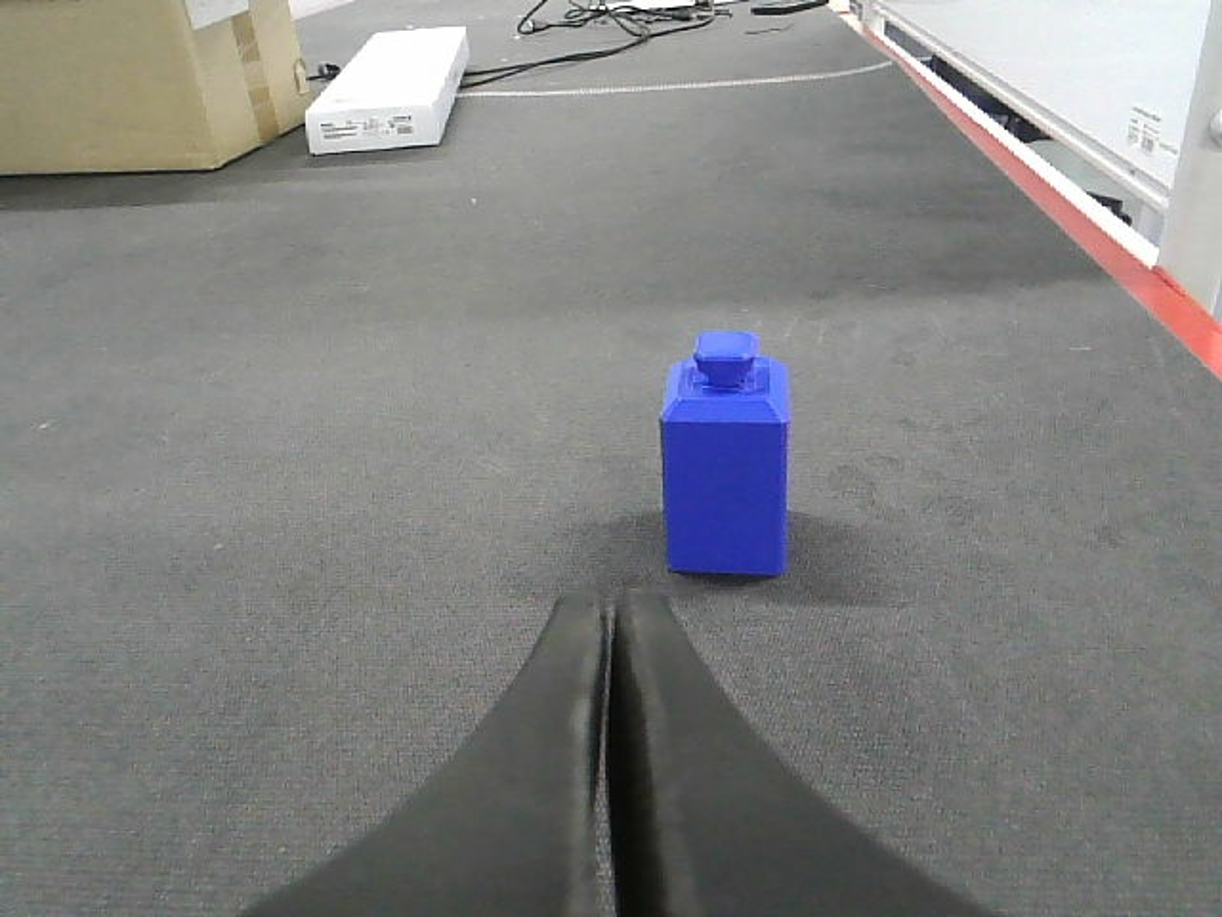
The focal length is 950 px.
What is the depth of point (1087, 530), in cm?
37.6
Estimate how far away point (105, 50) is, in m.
0.939
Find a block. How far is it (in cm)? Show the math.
Position in the image: (726, 465)
Endpoints: (725, 331), (725, 574)
Span in pixels = 574 − 331 = 243 px
Real span ≈ 9.3 cm
Depth = focal length × real span ÷ span in pixels = 950 × 9.3 ÷ 243 = 36.4 cm
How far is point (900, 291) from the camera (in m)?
0.599
